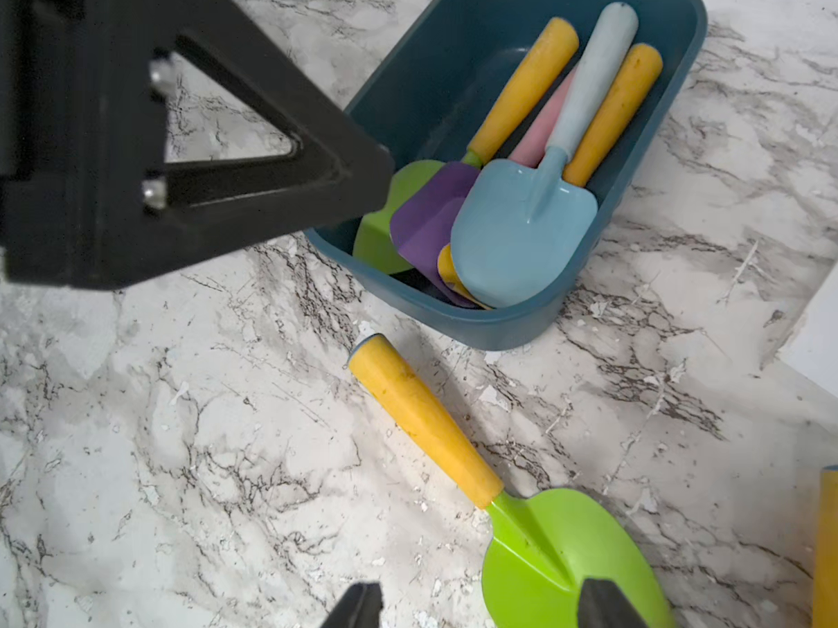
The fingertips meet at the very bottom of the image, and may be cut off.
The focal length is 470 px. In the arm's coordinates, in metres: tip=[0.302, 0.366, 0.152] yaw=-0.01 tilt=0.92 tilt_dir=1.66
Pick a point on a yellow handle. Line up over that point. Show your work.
Yellow handle: at (378, 366)
Going straight down, the gripper lands at: (506, 600)
Offset right in the picture ≈ -0.061 m
Offset up in the picture ≈ 0.099 m
Picture right, in the arm's axes = (cos(yaw), sin(yaw)) = (cos(-0.01), sin(-0.01)) = (1.000, -0.010)
Picture up, in the arm's axes = (-sin(yaw), cos(yaw)) = (0.010, 1.000)
Move = offset right × picture right + offset up × picture up = -0.061 × (1.000, -0.010) + 0.099 × (0.010, 1.000) = (-0.060, 0.100) m
New position = tip + move = (0.302, 0.366) + (-0.060, 0.100) = (0.242, 0.466) m
Length of the move = √((-0.060)² + 0.100²) = 0.117 m
Lined up before moving (within 0.02 m)? 0.117 ≥ 0.02, so no
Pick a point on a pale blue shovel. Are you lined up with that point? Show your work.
Pale blue shovel: at (526, 217)
Going straight down, the gripper lands at: (506, 600)
Offset right in the picture ≈ 0.018 m
Offset up in the picture ≈ 0.171 m
Picture right, in the arm's axes = (cos(yaw), sin(yaw)) = (cos(-0.01), sin(-0.01)) = (1.000, -0.010)
Picture up, in the arm's axes = (-sin(yaw), cos(yaw)) = (0.010, 1.000)
Move = offset right × picture right + offset up × picture up = 0.018 × (1.000, -0.010) + 0.171 × (0.010, 1.000) = (0.020, 0.171) m
New position = tip + move = (0.302, 0.366) + (0.020, 0.171) = (0.322, 0.537) m
Length of the move = √(0.020² + 0.171²) = 0.172 m
Lined up (within 0.02 m)? 0.172 ≥ 0.02, so no
